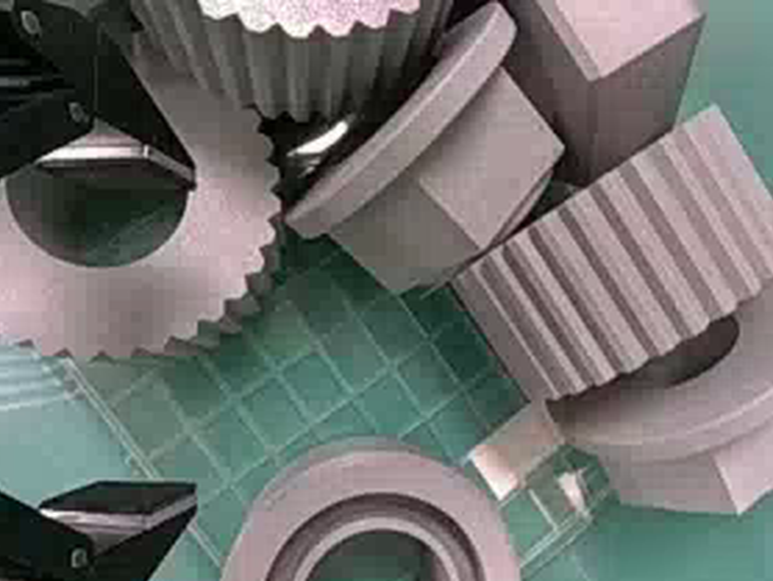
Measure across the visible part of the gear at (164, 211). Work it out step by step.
True size ≈ 10.3 cm
Edge pixels: (16, 341), (256, 131)
Size in pixels = √((256 - 16)² + (341 - 131)²) = 319 px
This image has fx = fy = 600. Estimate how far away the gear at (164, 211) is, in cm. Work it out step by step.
Depth = focal length × true size / size in pixels = 600 × 10.3 / 319 = 19.4 cm
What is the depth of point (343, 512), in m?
0.203
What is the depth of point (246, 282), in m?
0.200
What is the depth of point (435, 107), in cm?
15.9
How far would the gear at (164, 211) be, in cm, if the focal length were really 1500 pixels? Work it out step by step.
Depth = focal length × true size / size in pixels = 1500 × 10.3 / 319 = 48.4 cm
